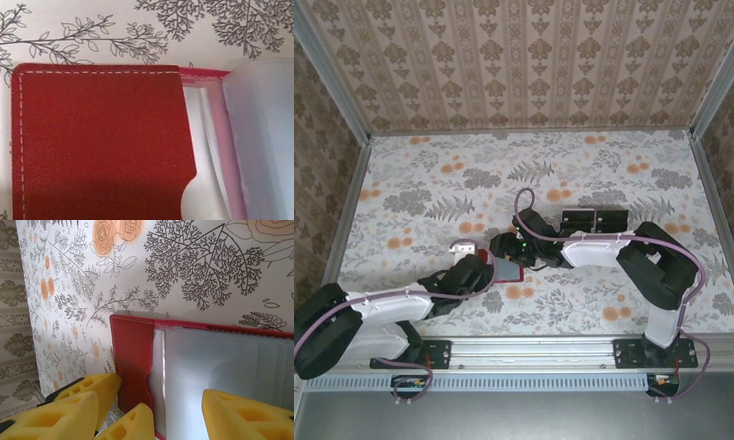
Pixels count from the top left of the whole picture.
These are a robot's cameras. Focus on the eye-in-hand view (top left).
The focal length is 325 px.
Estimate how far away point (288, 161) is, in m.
0.108
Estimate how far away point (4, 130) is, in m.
0.106
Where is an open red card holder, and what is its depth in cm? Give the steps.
Position in the image: (101, 173)
Edge pixels: (14, 204), (180, 199)
Span in the image = sqrt((180 - 14)^2 + (204 - 199)^2) = 166 px
Physical span: about 5.3 cm
Depth = focal length * physical span / span in the image = 325 * 5.3 / 166 = 10.4 cm
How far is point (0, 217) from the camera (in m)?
0.099
